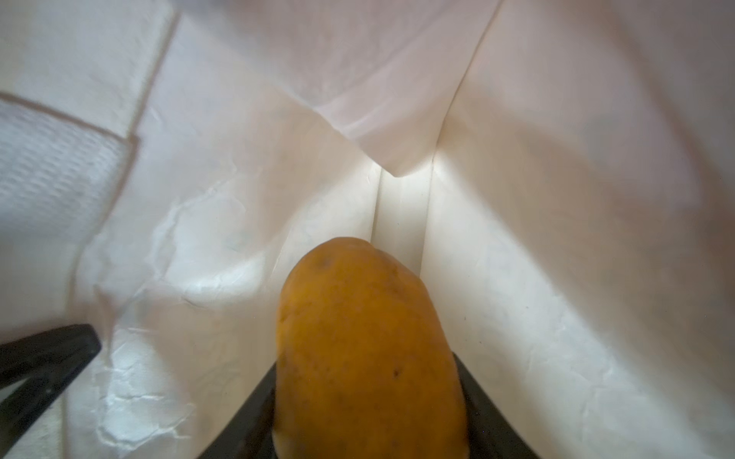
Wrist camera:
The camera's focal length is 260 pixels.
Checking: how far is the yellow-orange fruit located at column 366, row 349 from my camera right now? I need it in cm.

6.8 centimeters or so.

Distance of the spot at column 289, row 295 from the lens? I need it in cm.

I'd say 8.4 centimeters.

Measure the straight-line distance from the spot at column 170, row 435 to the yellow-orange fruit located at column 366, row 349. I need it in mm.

126 millimeters

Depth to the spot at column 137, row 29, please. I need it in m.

0.061 meters.

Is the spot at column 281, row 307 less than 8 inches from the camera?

yep

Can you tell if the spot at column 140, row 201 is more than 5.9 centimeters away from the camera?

yep

